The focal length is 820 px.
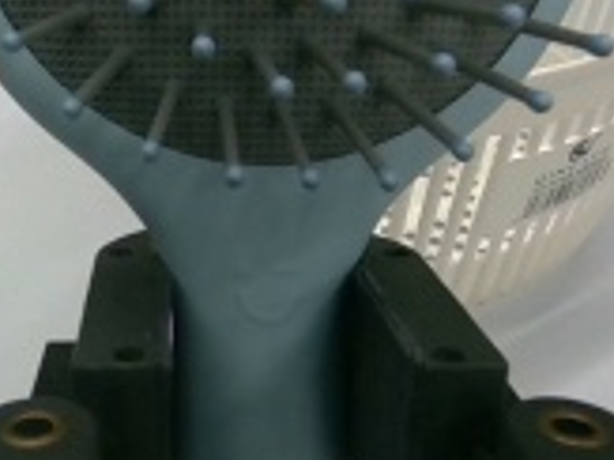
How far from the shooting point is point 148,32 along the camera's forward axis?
79mm

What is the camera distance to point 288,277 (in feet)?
0.29

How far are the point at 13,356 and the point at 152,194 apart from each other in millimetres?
201

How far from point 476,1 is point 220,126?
27 mm

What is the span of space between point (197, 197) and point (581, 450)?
4.2 centimetres

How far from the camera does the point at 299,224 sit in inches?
3.38

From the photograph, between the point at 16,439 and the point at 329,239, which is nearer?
the point at 16,439

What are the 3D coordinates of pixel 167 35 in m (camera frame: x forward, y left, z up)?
(0.079, 0.014, 0.019)

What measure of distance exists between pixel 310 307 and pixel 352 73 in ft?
0.09

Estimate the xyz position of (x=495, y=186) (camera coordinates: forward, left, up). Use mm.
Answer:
(227, -49, 11)

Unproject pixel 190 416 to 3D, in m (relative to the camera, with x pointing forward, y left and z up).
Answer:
(0.091, 0.013, -0.021)

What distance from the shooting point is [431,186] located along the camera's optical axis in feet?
0.74

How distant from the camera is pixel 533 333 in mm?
282

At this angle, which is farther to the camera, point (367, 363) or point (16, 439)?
point (367, 363)

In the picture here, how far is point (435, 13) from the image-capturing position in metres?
0.08

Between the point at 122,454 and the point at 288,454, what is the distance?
2.2 cm

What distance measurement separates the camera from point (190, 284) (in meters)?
0.09

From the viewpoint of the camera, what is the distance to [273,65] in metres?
0.08

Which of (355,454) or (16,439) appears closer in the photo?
(16,439)

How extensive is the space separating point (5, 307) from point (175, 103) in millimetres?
221

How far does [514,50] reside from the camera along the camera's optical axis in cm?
8.4
